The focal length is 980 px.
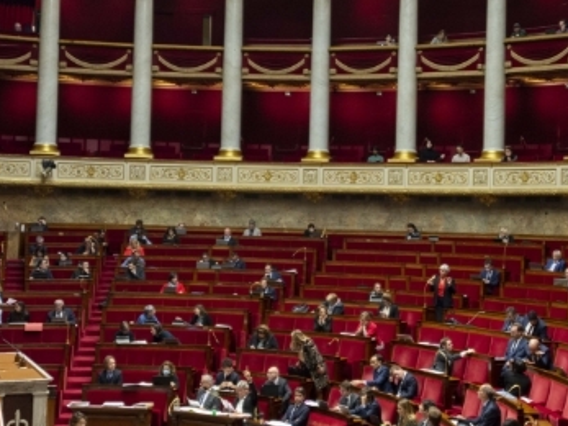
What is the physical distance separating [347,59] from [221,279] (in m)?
8.73

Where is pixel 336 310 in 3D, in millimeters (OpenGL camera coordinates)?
(978, -1791, -18176)

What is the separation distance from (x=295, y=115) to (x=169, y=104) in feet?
12.6

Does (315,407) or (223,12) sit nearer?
(315,407)

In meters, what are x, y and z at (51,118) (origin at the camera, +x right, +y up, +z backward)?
(-6.14, 2.51, -26.64)

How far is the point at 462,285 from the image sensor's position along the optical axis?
61.8 ft

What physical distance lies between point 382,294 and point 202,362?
3.94 m

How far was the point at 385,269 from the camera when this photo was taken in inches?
818

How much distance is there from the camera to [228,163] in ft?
87.5

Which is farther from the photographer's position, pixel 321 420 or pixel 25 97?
pixel 25 97

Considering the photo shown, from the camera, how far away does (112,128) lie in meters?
30.2

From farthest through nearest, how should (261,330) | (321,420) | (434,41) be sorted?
(434,41) > (261,330) > (321,420)

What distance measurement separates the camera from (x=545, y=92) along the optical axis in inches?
1064

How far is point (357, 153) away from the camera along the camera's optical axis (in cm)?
2853

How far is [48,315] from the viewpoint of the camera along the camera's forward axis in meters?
18.1

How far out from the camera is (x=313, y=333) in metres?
16.9

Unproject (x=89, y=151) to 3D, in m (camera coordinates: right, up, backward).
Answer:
(-5.72, 1.83, -29.59)

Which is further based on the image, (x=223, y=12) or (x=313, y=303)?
(x=223, y=12)

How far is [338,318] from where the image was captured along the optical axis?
1735 centimetres

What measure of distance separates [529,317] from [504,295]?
381 centimetres

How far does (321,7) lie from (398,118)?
3.83 meters

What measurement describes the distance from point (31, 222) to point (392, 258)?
10.0 meters

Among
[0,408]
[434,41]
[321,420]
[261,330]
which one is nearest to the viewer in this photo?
[0,408]
